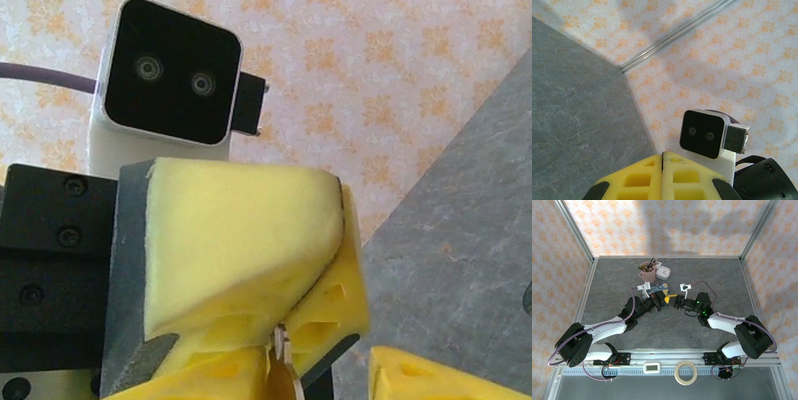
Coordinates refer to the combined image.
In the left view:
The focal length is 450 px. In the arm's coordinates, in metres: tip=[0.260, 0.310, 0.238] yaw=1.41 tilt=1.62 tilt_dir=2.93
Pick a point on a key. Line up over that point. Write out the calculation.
Key: pixel (282, 388)
Spot straight below the gripper: (320, 368)
Error right in the picture ≈ -0.004 m
Error up in the picture ≈ -0.006 m
Picture right, in the arm's axes = (cos(yaw), sin(yaw)) = (cos(1.41), sin(1.41)) = (0.160, 0.987)
Picture up, in the arm's axes = (-sin(yaw), cos(yaw)) = (-0.987, 0.160)
Move = error right * picture right + error up * picture up = -0.004 * (0.160, 0.987) + (-0.006) * (-0.987, 0.160) = (0.005, -0.005) m
New position = tip + move = (0.260, 0.310) + (0.005, -0.005) = (0.265, 0.305) m
Distance to move = sqrt(0.005^2 + (-0.005)^2) = 0.007 m
Already lined up (within 0.02 m)? 0.007 < 0.02, so yes
